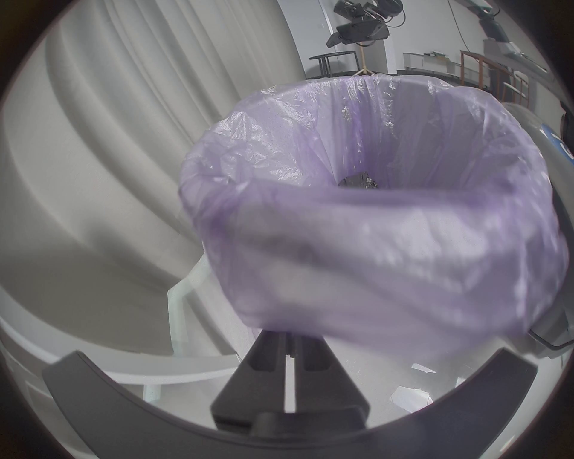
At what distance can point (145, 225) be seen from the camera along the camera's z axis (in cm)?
22.2

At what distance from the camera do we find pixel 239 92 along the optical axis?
499 mm

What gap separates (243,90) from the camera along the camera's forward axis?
0.507 meters

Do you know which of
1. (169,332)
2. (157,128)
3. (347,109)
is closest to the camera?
(347,109)

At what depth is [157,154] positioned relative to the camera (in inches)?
9.60

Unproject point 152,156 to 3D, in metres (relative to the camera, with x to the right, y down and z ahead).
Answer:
(-0.275, -0.152, 0.244)

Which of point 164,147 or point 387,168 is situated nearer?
point 387,168

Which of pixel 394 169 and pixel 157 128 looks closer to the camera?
pixel 394 169

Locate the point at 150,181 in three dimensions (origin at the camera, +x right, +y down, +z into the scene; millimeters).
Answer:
(-286, -103, 257)

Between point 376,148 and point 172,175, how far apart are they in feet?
1.255

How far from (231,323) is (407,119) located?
0.397 meters

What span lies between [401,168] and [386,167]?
2.4 centimetres

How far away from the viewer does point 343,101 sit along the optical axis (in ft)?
0.486

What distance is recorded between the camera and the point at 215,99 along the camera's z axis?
14.23 inches

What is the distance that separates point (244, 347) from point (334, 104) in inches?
15.21

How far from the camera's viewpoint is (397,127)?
0.124m

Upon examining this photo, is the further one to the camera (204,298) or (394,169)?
(204,298)

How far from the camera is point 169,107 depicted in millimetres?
244

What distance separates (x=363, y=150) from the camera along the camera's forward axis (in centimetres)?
17.9

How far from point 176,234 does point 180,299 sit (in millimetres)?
187

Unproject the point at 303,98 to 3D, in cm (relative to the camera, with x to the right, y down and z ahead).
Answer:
(2.2, -15.3, 14.7)

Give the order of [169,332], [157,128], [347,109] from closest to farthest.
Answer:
[347,109]
[157,128]
[169,332]

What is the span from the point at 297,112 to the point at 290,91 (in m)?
0.029
